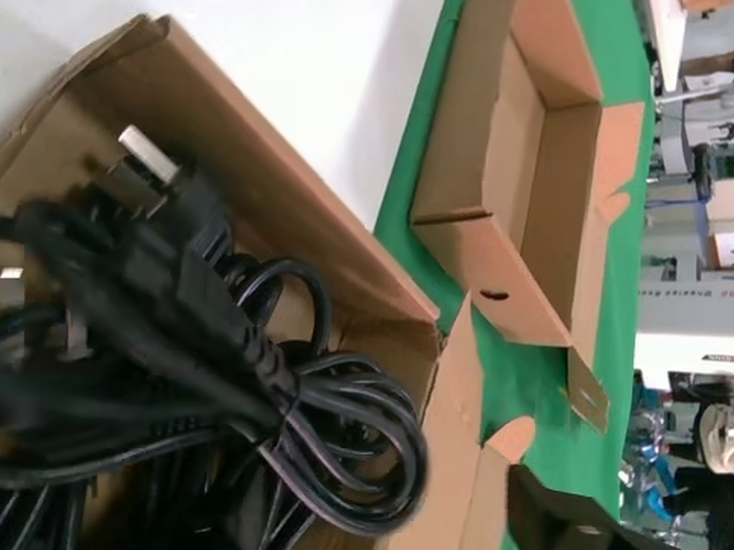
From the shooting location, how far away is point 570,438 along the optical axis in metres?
0.60

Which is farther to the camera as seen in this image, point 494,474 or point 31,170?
point 494,474

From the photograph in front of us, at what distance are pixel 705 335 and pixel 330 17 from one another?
7.125ft

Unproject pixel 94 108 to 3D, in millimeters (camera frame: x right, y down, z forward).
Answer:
(-92, -56, 195)

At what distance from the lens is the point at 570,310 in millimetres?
466

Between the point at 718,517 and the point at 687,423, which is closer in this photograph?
the point at 718,517

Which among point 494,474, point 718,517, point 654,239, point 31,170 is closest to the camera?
point 31,170

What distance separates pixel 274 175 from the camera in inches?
7.78

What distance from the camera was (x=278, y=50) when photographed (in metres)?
0.28

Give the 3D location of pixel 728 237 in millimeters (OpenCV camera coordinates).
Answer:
(3918, -407, 6554)

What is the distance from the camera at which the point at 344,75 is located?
326 mm

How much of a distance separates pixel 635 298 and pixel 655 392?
3.69m

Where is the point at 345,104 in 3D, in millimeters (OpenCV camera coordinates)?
(-12, -95, 326)

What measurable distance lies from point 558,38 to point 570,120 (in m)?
0.09

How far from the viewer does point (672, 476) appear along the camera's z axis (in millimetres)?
4058

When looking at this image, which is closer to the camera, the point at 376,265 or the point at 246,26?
the point at 376,265

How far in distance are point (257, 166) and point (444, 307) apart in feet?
0.75

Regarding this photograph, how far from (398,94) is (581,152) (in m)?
0.23

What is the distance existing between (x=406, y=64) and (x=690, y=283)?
7.315ft

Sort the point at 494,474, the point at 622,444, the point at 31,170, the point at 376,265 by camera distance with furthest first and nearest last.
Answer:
the point at 622,444, the point at 494,474, the point at 376,265, the point at 31,170

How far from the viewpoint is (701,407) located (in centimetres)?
377.1

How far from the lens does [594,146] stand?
52.6cm

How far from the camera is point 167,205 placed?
0.18 metres
